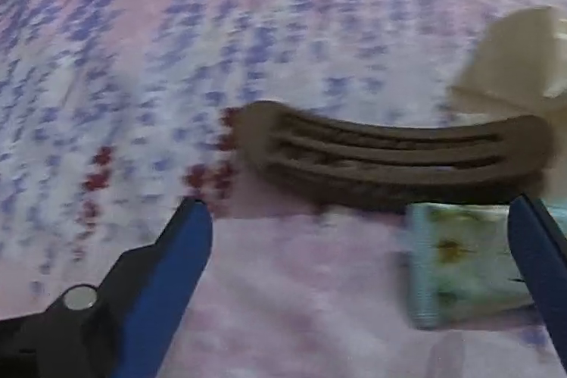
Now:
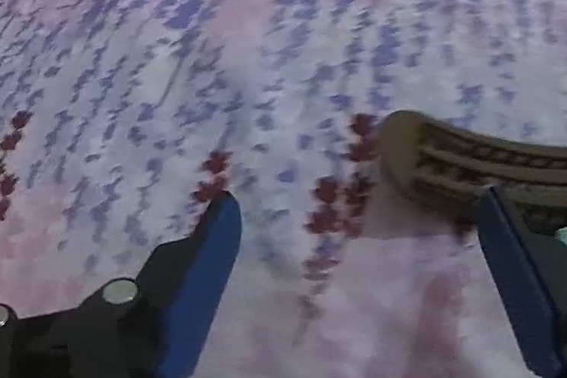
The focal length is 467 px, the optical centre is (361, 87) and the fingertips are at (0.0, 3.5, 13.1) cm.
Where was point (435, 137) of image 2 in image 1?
[294, 125]
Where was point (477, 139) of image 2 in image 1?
[337, 125]
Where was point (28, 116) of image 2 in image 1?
out of view
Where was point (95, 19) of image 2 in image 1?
[11, 35]
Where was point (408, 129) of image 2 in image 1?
[264, 118]
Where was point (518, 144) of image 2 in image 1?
[377, 127]
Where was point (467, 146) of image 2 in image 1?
[328, 132]
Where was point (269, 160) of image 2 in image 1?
[147, 151]
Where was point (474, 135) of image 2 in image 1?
[334, 122]
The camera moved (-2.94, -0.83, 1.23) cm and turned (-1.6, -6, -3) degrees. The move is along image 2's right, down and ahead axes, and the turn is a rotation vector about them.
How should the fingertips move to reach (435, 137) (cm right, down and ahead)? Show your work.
Match in image 1: (294, 125)
Lens distortion: small
Corrected for the turn = (294, 125) rotated by (1.6, 6, 3) degrees = (342, 109)
Disparity in x = 342 - 435 = -93 px
Pixels from centre = 342 - 361 = -19 px
Depth = (focal length × move right - pixels from centre × move ahead) / disparity = (467 × (-2.94) - (-19) × 1.23) / (-93) = (-1372.98 - (-23.37)) / (-93) = -1349.61 / (-93) = 14.5 cm
Right of the camera = (x - centre x) × depth / focal length = (435 - 361) × 14.5 / 467 = 2.3 cm
Down from the camera = (y - centre y) × depth / focal length = (137 - 87) × 14.5 / 467 = 1.6 cm
Offset = (right, down, depth) - fingertips = (2.3, 1.6, 14.5) - (0.0, 3.5, 13.1) = (2.3, -1.9, 1.4) cm
Between the fingers? no
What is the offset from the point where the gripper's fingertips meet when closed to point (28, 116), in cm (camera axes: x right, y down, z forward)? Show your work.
Match in image 1: out of view, so can't triangulate
Depth ≈ 14.3 cm
Right of the camera ≈ -12.6 cm
Down from the camera ≈ 1.1 cm
Offset = (right, down, depth) - fingertips = (-12.6, 1.1, 14.3) - (0.0, 3.5, 13.1) = (-12.6, -2.4, 1.2) cm
Between the fingers? no
